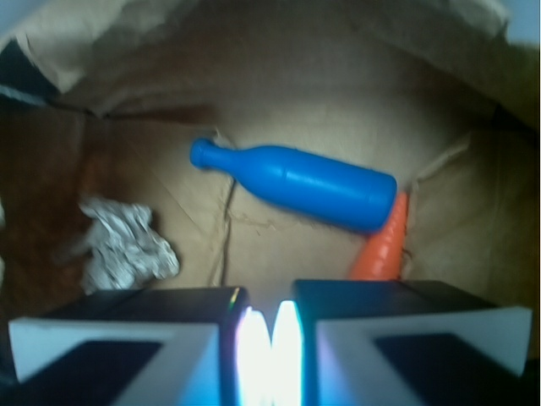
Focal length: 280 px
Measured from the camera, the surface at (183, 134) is 173 millimetres away.
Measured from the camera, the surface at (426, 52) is 101 millimetres away.
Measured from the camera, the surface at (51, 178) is 147 millimetres away.
